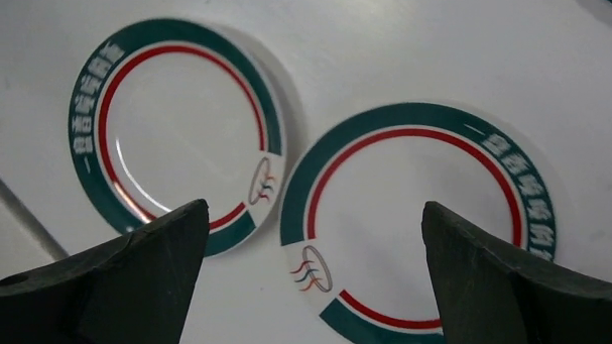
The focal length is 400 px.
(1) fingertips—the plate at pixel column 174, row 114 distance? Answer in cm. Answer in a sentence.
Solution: Right now, the plate at pixel column 174, row 114 is 23.2 centimeters from the gripper tips.
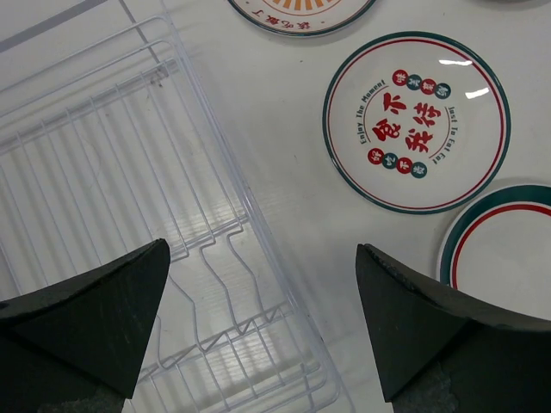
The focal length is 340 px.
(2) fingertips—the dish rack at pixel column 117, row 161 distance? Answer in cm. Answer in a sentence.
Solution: Right now, the dish rack at pixel column 117, row 161 is 29.6 centimeters from the gripper tips.
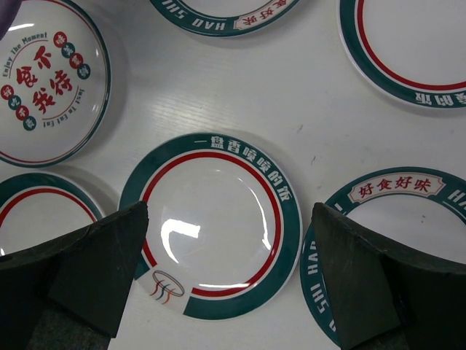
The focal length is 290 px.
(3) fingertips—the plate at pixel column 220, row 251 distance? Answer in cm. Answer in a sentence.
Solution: Right now, the plate at pixel column 220, row 251 is 17.5 centimeters from the gripper tips.
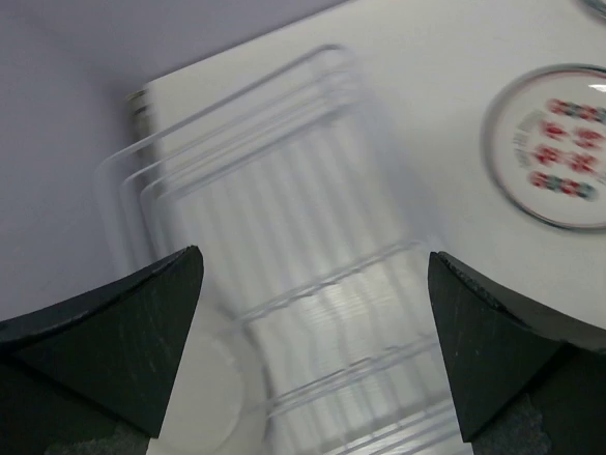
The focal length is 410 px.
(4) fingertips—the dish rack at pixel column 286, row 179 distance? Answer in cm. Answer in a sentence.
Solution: Right now, the dish rack at pixel column 286, row 179 is 38.5 centimeters from the gripper tips.
